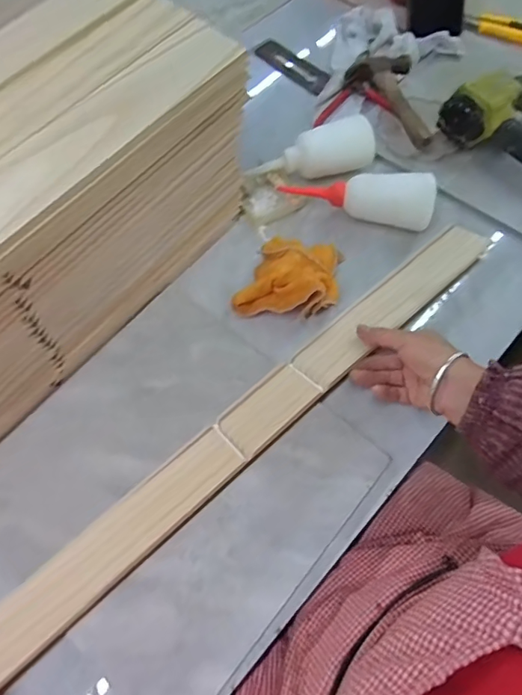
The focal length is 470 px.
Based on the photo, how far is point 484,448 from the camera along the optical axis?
0.40m

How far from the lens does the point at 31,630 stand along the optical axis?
0.39 metres

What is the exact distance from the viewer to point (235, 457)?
436 mm

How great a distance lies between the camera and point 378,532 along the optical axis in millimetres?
483

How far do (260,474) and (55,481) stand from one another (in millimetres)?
195

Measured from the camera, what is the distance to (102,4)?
413 millimetres

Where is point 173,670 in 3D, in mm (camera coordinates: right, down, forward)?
(-71, 261, 376)

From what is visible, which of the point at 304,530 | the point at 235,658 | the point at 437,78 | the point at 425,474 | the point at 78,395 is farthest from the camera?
the point at 437,78

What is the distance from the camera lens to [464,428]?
406 mm

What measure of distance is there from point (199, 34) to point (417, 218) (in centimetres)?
29.1

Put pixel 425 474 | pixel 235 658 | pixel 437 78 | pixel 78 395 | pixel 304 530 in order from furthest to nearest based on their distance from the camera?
pixel 437 78, pixel 425 474, pixel 78 395, pixel 304 530, pixel 235 658

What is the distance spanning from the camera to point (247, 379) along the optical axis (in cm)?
48.5

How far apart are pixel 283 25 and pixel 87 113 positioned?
2.038ft

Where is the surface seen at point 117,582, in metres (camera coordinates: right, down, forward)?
(-0.125, 0.205, 0.406)

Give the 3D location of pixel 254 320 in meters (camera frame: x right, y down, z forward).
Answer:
(-0.007, -0.030, 0.519)

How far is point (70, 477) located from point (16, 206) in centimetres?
25.2

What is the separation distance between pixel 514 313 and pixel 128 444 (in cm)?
44.6

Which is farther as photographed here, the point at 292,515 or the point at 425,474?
the point at 425,474

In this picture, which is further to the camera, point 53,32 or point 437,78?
point 437,78

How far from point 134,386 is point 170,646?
23.5 cm

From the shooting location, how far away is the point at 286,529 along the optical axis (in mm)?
423

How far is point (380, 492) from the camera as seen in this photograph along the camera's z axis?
44.2 centimetres
